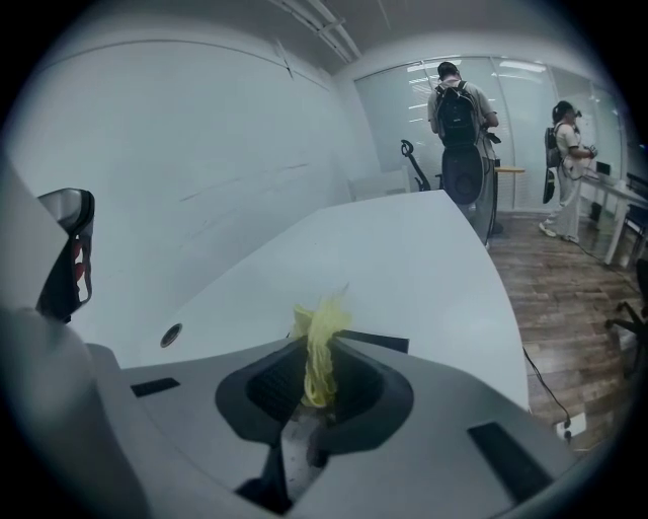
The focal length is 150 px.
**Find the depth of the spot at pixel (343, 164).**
The depth is 154.6 cm.

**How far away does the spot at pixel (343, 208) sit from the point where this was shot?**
Maybe 62.5 cm.

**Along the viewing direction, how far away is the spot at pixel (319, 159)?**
The spot at pixel (319, 159) sits about 119.6 cm away.

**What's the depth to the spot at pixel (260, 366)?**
6.8 cm, roughly.

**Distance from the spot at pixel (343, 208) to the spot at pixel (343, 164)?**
roughly 127.1 cm

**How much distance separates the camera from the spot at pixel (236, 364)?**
The camera is 6.7 cm from the spot at pixel (236, 364).

